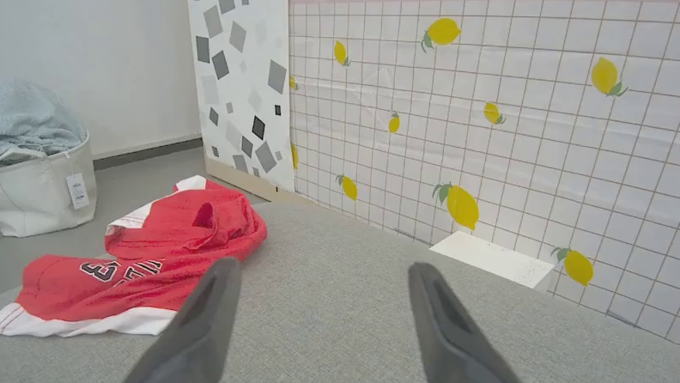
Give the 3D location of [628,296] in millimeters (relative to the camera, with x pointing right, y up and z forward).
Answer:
(527, -194, 790)

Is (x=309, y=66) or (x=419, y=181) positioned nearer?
(x=419, y=181)

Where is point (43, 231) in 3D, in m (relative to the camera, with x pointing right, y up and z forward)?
(-0.958, -0.126, 1.289)

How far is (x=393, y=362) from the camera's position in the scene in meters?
0.298

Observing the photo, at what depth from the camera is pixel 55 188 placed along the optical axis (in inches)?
48.77

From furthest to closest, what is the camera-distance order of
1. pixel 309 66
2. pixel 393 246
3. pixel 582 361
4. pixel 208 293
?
pixel 309 66 > pixel 393 246 > pixel 582 361 > pixel 208 293

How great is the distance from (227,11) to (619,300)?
1289 mm

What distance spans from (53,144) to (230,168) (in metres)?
0.596

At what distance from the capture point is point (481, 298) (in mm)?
386

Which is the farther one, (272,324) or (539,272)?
(539,272)

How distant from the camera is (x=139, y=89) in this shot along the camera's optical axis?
6.073 ft

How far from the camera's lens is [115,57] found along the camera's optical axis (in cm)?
174.0

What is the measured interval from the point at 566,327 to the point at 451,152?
64.6 cm

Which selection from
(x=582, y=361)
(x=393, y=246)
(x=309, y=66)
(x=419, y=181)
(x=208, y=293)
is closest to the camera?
(x=208, y=293)

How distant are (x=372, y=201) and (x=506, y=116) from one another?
0.418m

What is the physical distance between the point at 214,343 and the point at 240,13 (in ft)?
4.541

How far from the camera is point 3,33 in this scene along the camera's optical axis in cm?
143.5

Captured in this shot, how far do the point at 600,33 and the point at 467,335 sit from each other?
0.811 meters

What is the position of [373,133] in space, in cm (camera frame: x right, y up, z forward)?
(8.6, 14.4, 109.8)

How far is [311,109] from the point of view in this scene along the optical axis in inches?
48.30

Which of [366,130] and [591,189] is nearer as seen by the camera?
[591,189]

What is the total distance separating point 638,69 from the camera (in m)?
0.710

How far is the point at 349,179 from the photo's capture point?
1202 millimetres
